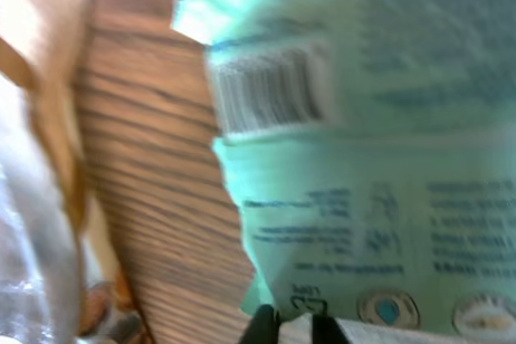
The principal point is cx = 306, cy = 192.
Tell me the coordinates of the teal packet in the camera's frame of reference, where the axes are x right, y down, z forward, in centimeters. (2.9, -1.0, 7.9)
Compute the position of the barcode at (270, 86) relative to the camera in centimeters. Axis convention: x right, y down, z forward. (-0.8, -2.5, 8.5)
